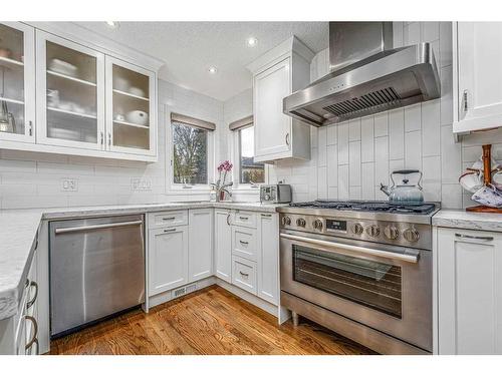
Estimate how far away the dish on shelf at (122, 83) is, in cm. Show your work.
Opposite edges: (113, 84), (129, 84)
True span: about 15.8 cm
Apparent span = 129 - 113 = 16 px
Focal length: about 230 px
Distance = focal length * true span / apparent span = 230 * 15.8 / 16 = 227.1 cm
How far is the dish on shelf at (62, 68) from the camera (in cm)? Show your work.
Opposite edges: (49, 63), (77, 72)
True span: about 24.0 cm
Apparent span = sqrt((77 - 49)^2 + (72 - 63)^2) = 29 px
Distance = focal length * true span / apparent span = 230 * 24.0 / 29 = 190.3 cm
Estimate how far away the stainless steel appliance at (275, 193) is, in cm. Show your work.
Opposite edges: (259, 193), (292, 193)
True span: about 33.4 cm
Apparent span = 292 - 259 = 33 px
Distance = focal length * true span / apparent span = 230 * 33.4 / 33 = 232.8 cm
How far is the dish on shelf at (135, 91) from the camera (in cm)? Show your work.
Opposite edges: (129, 89), (144, 93)
True span: about 15.7 cm
Apparent span = sqrt((144 - 129)^2 + (93 - 89)^2) = 16 px
Distance = focal length * true span / apparent span = 230 * 15.7 / 16 = 225.7 cm
